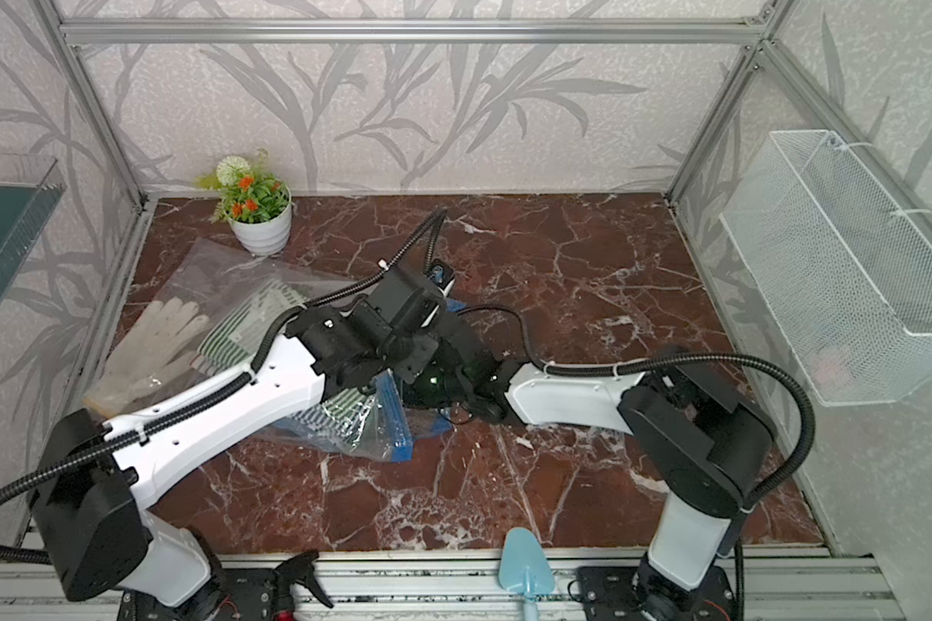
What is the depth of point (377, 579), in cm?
77.9
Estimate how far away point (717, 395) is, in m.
0.506
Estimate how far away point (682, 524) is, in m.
0.570
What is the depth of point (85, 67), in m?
1.013
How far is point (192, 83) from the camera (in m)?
1.064
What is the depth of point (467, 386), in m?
0.724
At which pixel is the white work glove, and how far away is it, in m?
(164, 327), 1.016 m
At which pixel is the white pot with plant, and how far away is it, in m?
(256, 204), 1.006 m
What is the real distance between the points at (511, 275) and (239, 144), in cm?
61.3
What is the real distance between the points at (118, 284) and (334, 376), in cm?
75.9
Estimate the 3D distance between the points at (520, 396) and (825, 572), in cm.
55.1
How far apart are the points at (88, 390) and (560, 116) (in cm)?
100.6
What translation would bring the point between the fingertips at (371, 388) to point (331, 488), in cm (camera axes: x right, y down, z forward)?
-6.0, 13.9, -4.3
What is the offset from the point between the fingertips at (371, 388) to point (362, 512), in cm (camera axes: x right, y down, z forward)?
-1.2, 16.6, -6.2
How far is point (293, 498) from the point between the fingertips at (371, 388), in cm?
19.6
